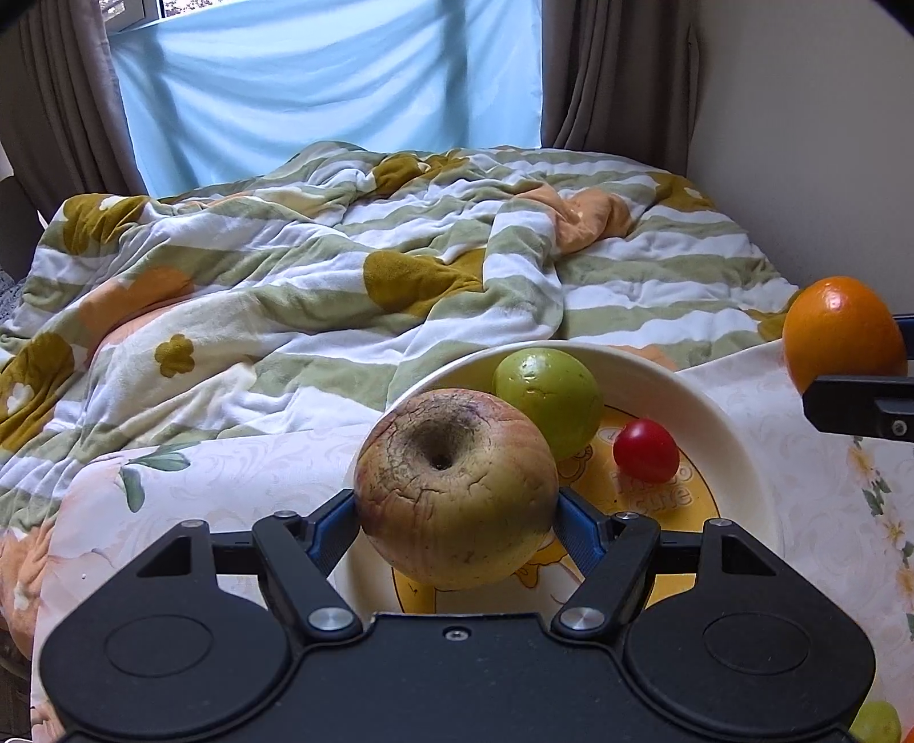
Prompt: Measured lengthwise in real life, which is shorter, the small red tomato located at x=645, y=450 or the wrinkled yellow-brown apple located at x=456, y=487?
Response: the small red tomato

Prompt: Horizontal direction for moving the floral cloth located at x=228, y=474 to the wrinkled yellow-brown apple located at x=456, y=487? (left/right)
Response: right

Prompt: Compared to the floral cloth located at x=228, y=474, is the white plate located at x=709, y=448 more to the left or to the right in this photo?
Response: right

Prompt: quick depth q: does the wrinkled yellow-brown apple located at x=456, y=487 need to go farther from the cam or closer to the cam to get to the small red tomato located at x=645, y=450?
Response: farther

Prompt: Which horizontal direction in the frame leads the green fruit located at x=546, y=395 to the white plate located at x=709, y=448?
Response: right

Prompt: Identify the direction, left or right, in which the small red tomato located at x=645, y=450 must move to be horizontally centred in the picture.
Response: left

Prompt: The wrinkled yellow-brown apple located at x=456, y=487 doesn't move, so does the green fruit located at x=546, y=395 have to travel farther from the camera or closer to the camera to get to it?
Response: closer

